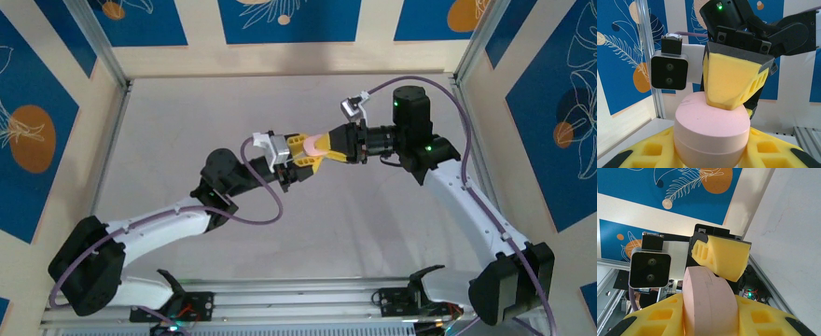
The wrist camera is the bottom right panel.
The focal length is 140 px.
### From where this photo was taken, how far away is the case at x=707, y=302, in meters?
0.070 m

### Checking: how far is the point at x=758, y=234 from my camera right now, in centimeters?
63.8 cm

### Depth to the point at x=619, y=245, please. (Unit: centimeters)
75.6 cm

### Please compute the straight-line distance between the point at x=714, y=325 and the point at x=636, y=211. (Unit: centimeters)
75.3 cm

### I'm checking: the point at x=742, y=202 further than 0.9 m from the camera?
no

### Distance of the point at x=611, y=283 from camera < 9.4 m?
yes

